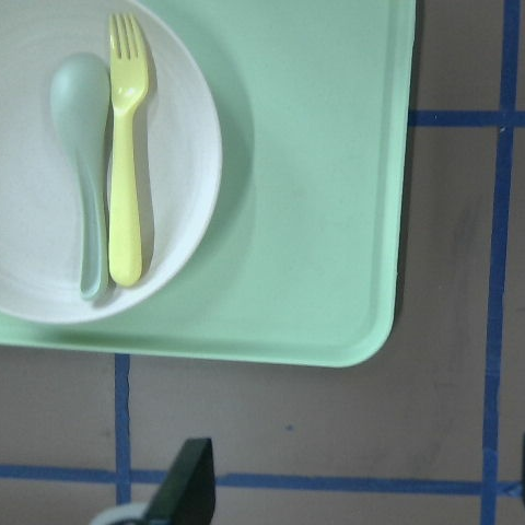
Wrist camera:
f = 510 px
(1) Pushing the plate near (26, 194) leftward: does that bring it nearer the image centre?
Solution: No
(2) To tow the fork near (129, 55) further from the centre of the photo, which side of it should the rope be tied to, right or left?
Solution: Left
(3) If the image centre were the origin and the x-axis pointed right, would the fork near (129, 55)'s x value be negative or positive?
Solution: Negative
